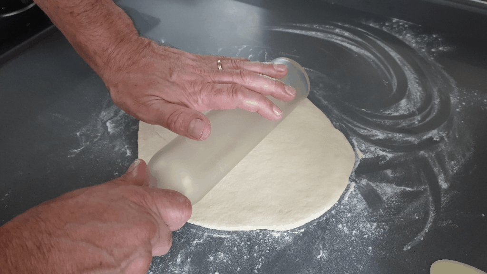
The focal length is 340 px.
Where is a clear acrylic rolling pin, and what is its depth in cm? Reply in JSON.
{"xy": [221, 143], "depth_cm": 32.1}
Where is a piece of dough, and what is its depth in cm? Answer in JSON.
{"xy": [274, 175], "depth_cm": 36.9}
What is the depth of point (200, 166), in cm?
30.3
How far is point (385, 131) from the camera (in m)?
0.42
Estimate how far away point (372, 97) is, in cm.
45.2
